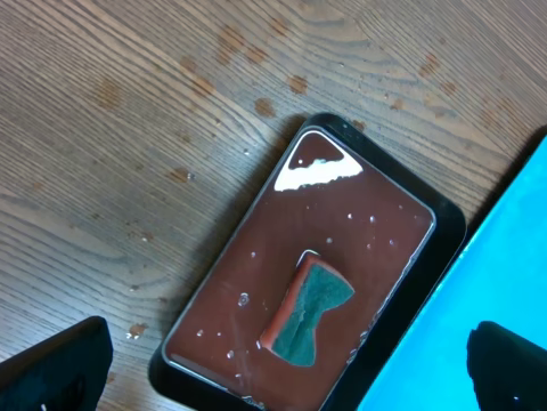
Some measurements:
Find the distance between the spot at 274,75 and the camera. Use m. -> The camera is 0.329 m from the spot at 274,75.
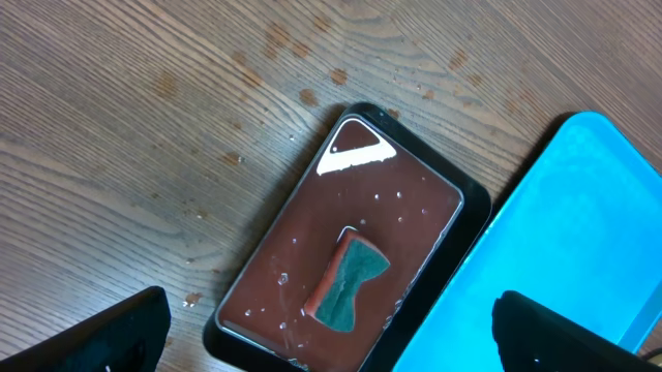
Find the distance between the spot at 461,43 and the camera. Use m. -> The camera is 0.361 m from the spot at 461,43.
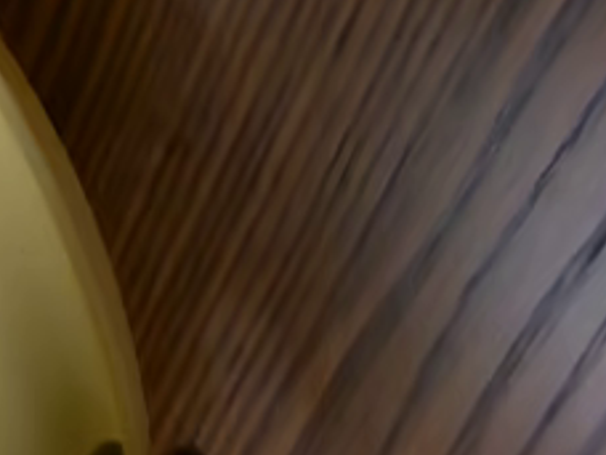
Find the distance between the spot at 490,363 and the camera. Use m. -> The camera is 0.146 m from the spot at 490,363.
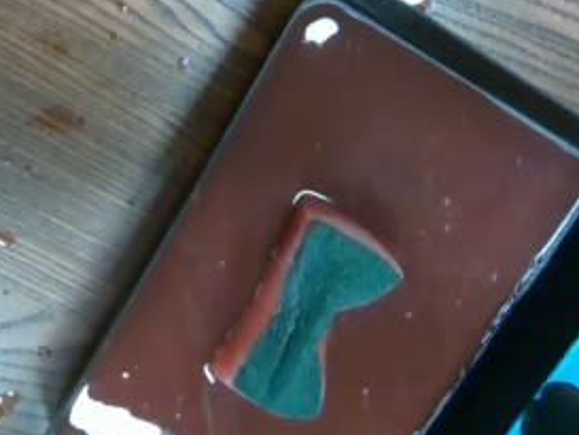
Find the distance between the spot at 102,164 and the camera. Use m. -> The camera is 0.298 m from the spot at 102,164.
